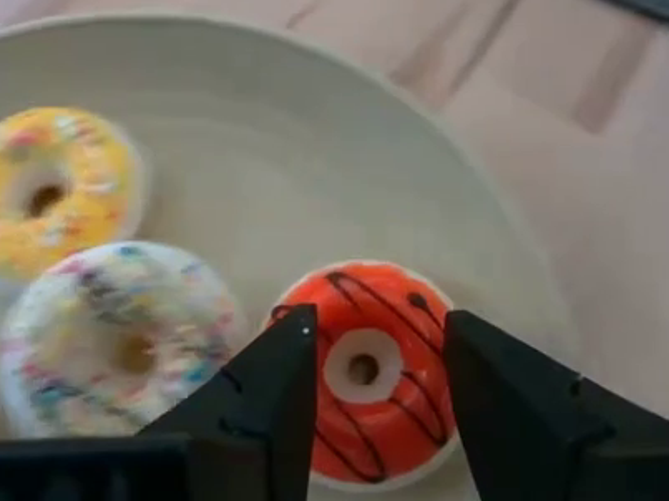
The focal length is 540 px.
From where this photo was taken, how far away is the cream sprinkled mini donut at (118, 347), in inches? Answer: 4.3 in
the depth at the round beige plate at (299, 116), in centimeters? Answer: 15.2 cm
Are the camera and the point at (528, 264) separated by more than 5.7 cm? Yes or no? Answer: yes
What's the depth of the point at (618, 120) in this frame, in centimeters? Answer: 16.1 cm
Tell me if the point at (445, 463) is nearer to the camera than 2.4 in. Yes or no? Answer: no
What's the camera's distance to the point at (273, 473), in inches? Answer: 2.4 in
